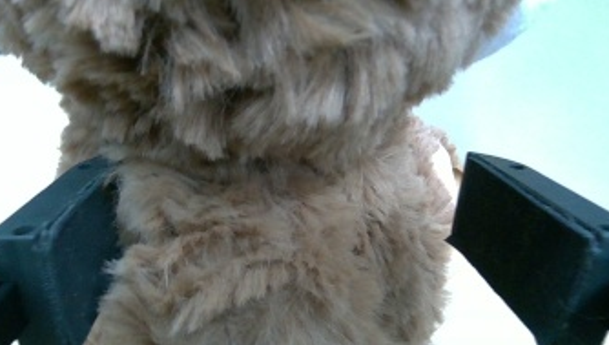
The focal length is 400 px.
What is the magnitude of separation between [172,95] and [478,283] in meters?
0.205

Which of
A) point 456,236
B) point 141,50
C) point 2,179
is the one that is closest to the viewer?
point 141,50

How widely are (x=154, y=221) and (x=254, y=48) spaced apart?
0.038 meters

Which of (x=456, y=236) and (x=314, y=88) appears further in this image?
(x=456, y=236)

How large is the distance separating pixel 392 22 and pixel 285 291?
5.1cm

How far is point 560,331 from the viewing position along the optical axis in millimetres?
73

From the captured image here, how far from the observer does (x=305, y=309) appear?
75 mm

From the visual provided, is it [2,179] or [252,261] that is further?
[2,179]

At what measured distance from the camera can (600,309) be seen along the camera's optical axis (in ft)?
0.235

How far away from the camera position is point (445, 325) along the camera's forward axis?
0.654 ft

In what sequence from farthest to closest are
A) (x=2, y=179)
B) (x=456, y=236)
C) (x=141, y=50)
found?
(x=2, y=179)
(x=456, y=236)
(x=141, y=50)

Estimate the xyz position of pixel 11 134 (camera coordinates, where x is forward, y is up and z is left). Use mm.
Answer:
(277, 29, 217)

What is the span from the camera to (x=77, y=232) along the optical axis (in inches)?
2.70

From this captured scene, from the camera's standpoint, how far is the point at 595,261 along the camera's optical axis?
69mm

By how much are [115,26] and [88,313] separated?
0.052 m

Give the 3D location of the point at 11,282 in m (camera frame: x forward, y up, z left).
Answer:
(0.062, -0.018, 0.049)

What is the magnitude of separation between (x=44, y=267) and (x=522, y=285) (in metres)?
0.089

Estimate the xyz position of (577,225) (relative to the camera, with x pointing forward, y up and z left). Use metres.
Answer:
(0.072, -0.009, -0.047)

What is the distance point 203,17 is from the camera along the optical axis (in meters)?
0.062

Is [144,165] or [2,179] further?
[2,179]

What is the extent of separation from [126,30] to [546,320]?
0.089 m

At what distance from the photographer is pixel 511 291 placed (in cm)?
8.4

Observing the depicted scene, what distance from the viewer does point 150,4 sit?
60 mm
